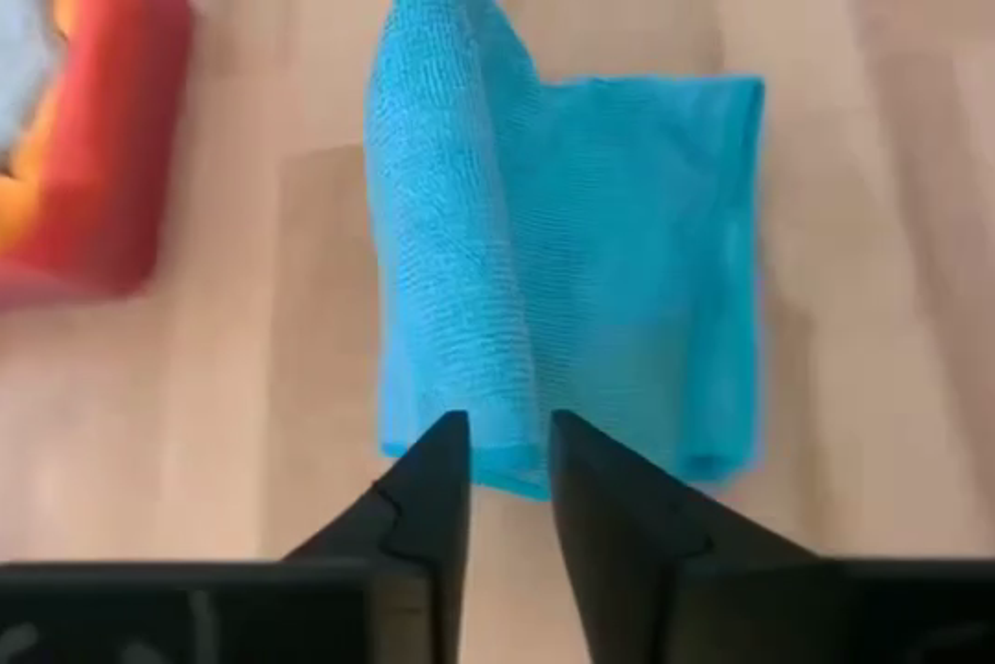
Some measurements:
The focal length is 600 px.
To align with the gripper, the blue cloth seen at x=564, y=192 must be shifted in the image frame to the left.
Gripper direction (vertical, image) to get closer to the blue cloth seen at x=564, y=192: up.
